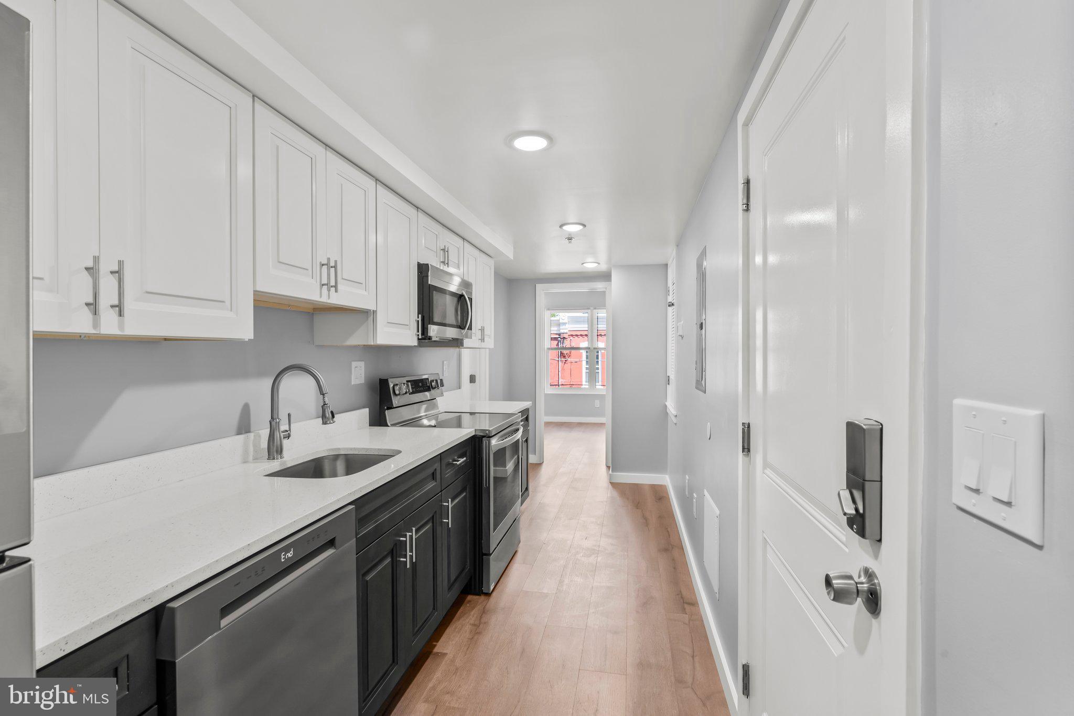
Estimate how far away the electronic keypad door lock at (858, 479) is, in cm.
78.8
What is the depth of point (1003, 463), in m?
0.497
